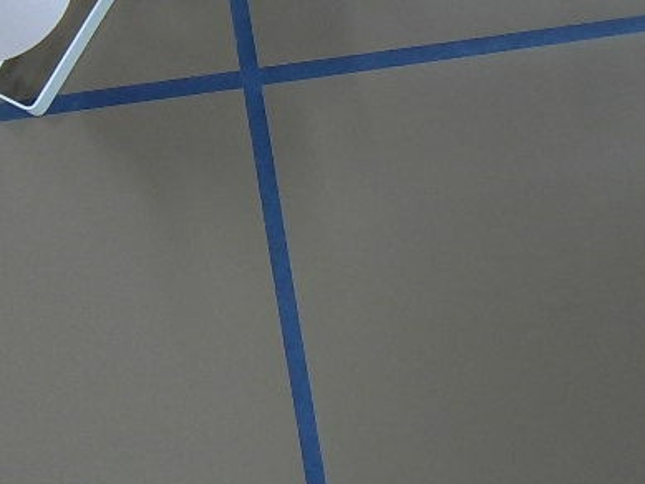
What's the as-the-crow-flies distance from the point at <614, 146> to the point at <203, 380> in cm? Number only.
=> 25.8
camera to the point at <614, 146> distance pls
Report lengths in cm. Number only.
=> 42.1
How far back from the lens is the point at <559, 224> in cm? Number only.
=> 41.8
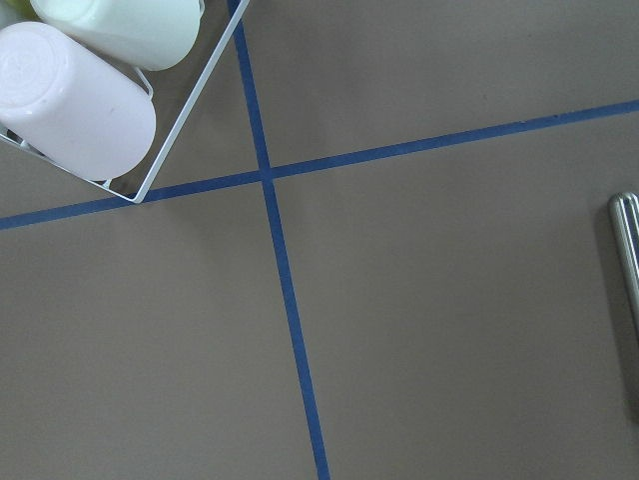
What's the as-the-crow-flies distance from the point at <63, 192> to the point at <495, 208> in cm? Number only.
=> 37.3
camera to the point at <362, 82> distance pls
Report lengths in cm. Number only.
=> 41.1
How far back from the lens is the point at <63, 192> in cm? Number only.
=> 39.4
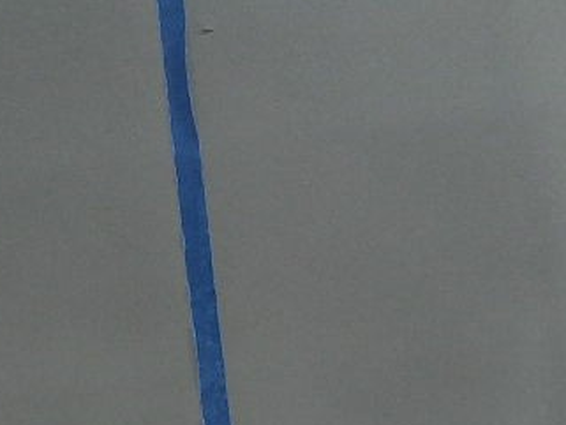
What's the as-the-crow-flies distance from the point at <536, 351> to the point at <559, 18> in cm? Number only.
=> 11.6
camera to the point at <288, 260> distance pls
Report lengths in cm. Number only.
=> 29.1
How far back from the lens is the point at <46, 309> in cm? Number only.
=> 28.9
